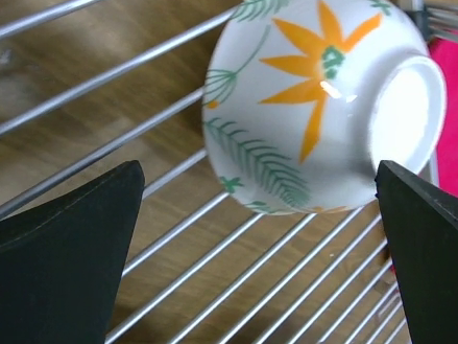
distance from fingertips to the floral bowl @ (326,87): 3.9 cm
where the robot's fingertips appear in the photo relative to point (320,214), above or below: above
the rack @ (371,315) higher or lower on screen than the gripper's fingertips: lower
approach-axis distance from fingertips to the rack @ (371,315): 2.1 cm
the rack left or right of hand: right
